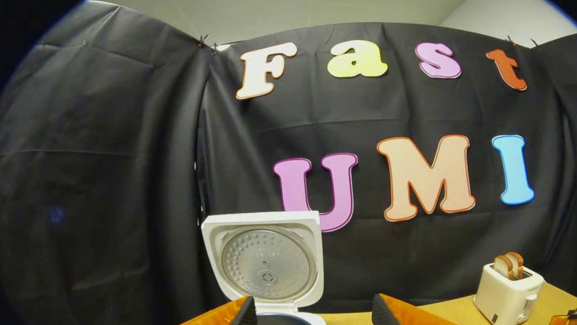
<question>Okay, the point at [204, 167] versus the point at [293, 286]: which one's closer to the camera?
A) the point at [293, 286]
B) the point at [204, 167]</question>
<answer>A</answer>
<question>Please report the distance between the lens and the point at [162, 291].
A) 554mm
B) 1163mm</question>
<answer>A</answer>
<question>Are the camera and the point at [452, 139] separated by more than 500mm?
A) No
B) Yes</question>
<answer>B</answer>
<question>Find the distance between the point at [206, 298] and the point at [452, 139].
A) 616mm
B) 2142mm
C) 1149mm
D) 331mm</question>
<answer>C</answer>
